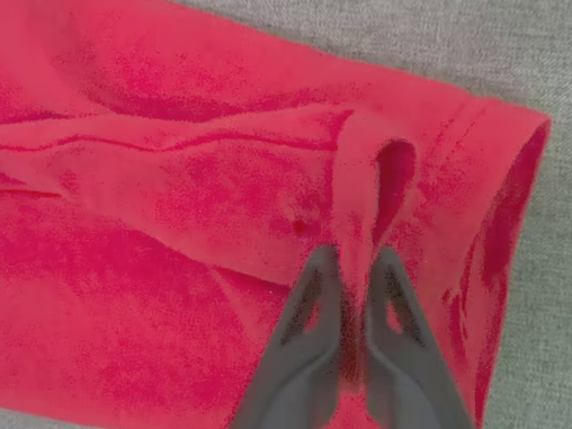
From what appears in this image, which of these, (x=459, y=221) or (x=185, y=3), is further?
(x=185, y=3)

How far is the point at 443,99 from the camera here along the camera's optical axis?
133mm

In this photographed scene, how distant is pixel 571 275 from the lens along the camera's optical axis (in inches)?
5.68

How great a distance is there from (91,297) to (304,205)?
0.245 ft

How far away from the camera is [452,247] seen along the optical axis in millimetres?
134

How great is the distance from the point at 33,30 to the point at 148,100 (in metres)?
0.043

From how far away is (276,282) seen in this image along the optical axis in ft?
0.491

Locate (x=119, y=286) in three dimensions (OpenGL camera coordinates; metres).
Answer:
(-0.048, -0.021, -0.171)

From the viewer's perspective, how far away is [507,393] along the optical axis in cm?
15.2

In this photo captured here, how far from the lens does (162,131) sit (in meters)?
0.153

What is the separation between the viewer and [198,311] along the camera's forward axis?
0.164 meters

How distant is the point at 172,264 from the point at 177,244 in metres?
0.011

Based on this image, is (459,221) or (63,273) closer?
(459,221)

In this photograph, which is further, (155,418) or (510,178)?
(155,418)

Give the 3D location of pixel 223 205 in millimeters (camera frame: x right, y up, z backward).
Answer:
(-16, 3, -149)

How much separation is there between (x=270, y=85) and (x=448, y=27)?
0.053 m

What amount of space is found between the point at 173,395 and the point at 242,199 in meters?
0.063

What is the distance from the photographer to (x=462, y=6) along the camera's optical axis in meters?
0.149

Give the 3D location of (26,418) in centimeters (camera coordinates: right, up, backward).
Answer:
(-8.6, -6.7, -19.9)

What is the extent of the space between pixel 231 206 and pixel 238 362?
4.4cm

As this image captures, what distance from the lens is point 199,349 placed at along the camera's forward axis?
16.5cm
